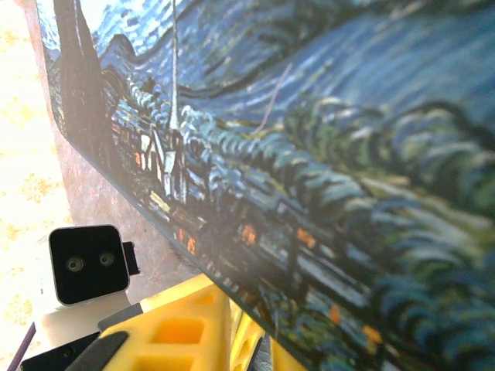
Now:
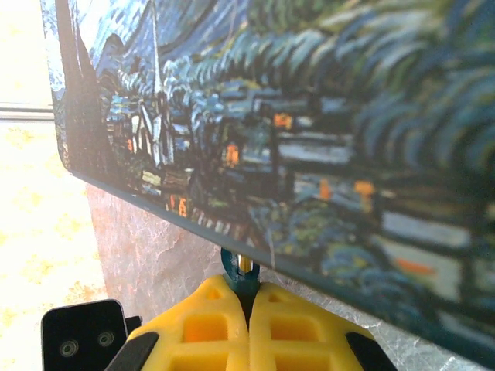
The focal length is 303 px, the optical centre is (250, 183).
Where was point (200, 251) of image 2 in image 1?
hidden
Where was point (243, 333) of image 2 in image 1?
moved
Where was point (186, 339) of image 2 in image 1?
moved
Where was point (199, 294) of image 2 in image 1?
moved
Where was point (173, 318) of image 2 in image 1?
moved
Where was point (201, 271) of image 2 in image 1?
hidden
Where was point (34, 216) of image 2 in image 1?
out of view
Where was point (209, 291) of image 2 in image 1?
moved
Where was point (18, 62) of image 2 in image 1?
out of view
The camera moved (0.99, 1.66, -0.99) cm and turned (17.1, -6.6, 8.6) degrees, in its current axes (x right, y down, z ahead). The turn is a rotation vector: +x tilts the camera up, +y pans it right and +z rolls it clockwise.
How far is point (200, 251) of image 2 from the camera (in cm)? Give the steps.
Same point in image 1: hidden, so can't triangulate
Depth by eye ≈ 22.2 cm
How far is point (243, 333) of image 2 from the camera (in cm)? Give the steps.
Same point in image 1: it moved, so can't triangulate
Depth by eye ≈ 6.3 cm
